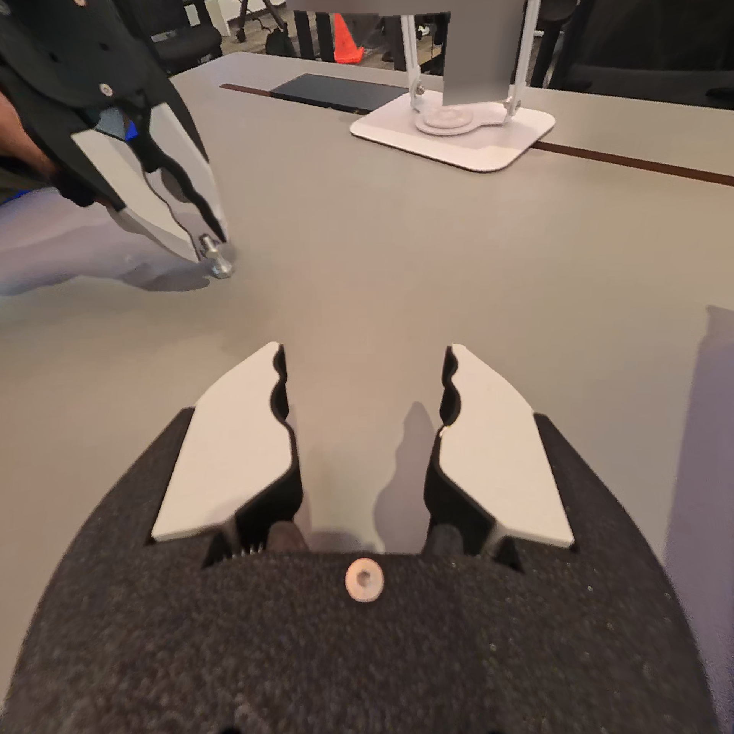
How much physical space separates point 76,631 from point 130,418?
0.200 meters

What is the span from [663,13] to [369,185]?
1.003 m

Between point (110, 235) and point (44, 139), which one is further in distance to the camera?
point (110, 235)

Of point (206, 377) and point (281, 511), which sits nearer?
point (281, 511)

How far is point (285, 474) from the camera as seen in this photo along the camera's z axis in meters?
0.070

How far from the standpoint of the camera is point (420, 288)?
0.826 ft

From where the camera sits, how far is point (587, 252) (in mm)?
257

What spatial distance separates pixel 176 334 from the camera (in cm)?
24.7

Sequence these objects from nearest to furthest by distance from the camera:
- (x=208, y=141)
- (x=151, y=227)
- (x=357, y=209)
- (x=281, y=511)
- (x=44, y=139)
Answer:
(x=281, y=511), (x=44, y=139), (x=151, y=227), (x=357, y=209), (x=208, y=141)

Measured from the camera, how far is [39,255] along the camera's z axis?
1.057 feet

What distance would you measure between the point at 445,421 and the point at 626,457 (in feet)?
0.431

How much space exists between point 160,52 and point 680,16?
7.941ft

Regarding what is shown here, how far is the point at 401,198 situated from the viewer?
32.4 centimetres

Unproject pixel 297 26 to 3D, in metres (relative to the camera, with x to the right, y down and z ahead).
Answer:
(-0.445, -2.194, 1.987)

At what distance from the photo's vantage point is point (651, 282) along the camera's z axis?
23.3cm

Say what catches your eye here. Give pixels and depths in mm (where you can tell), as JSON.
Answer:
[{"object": "orange cone", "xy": [345, 43]}, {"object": "table", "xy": [357, 238], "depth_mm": 294}, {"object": "bolt", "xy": [217, 262], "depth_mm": 271}, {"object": "flat black panel", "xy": [337, 93], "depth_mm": 502}]

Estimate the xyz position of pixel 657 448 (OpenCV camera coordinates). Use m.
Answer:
(0.160, 0.045, 0.169)

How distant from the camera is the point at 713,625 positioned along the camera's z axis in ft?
0.424
